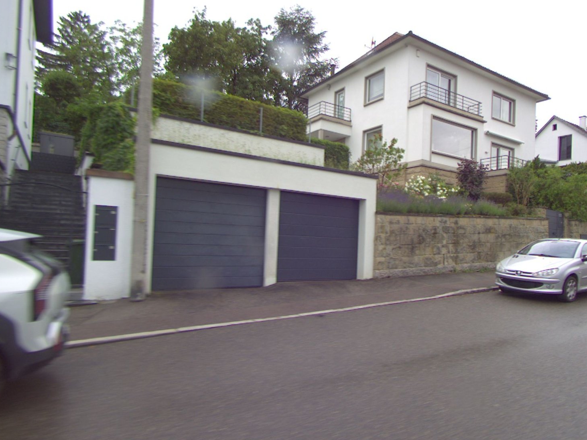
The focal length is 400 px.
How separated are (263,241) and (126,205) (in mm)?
3224

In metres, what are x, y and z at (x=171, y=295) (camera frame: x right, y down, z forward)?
(-2.41, 1.46, 7.99)

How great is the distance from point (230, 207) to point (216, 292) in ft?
6.72

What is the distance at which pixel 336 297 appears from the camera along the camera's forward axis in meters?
8.13

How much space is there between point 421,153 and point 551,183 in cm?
610

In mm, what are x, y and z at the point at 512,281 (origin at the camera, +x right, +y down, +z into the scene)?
(5126, 1380, 8915)

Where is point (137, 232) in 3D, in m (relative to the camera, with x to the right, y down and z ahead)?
(-2.98, 0.23, 7.80)

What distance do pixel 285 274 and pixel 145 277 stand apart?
346cm

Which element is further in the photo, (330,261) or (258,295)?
(330,261)

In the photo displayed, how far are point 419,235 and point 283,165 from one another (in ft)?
16.9

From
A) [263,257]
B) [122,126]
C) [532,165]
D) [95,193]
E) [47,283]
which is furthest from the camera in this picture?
[532,165]

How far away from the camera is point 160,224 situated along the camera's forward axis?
874cm

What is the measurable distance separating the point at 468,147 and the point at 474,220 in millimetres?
9815

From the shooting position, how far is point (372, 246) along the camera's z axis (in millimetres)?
11334

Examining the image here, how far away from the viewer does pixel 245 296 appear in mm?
8205

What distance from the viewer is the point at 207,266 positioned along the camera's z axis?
9252 millimetres

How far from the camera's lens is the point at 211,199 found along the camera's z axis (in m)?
9.32

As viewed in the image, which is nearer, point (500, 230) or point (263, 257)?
point (263, 257)

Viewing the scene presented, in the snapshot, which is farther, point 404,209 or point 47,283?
point 404,209

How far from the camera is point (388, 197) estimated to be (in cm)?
1195

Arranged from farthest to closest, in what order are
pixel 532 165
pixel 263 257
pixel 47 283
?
pixel 532 165 > pixel 263 257 > pixel 47 283

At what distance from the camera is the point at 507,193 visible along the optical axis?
17609 millimetres

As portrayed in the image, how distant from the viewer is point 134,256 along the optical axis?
777 centimetres
